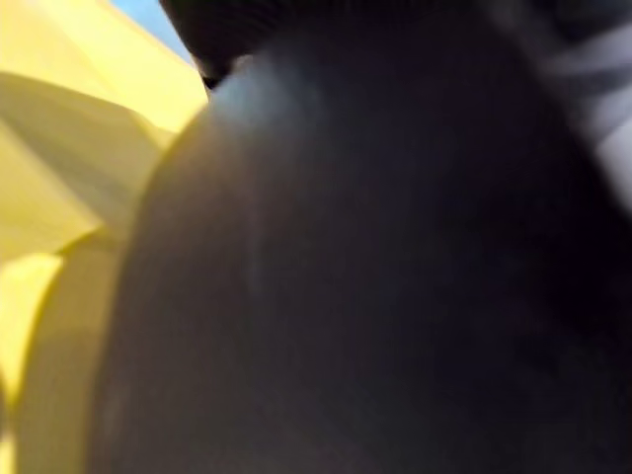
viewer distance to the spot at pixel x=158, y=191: 79 mm
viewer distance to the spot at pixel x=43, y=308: 67 mm
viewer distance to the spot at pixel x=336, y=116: 57 mm
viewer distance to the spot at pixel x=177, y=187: 76 mm
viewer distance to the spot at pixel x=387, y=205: 51 mm
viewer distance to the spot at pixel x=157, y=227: 74 mm
